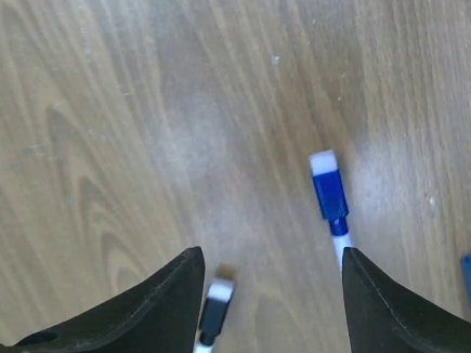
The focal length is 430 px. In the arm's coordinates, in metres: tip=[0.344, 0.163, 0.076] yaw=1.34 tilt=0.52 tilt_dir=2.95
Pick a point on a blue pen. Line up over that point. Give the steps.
Blue pen: pixel (327, 183)
Spot straight below the gripper: (278, 198)
Gap right in the image ≈ 0.023 m
Gap up in the image ≈ 0.012 m
Image right, in the arm's axes = (cos(yaw), sin(yaw)) = (cos(1.34), sin(1.34)) = (0.229, 0.973)
Image up, in the arm's axes = (-sin(yaw), cos(yaw)) = (-0.973, 0.229)
Move = gap right · image right + gap up · image up = 0.023 · (0.229, 0.973) + 0.012 · (-0.973, 0.229) = (-0.006, 0.025) m
Goal = tip + move = (0.344, 0.163) + (-0.006, 0.025) = (0.338, 0.188) m
Distance to move = √((-0.006)² + 0.025²) = 0.026 m
Lined up before moving (within 0.02 m)? 0.026 ≥ 0.02, so no
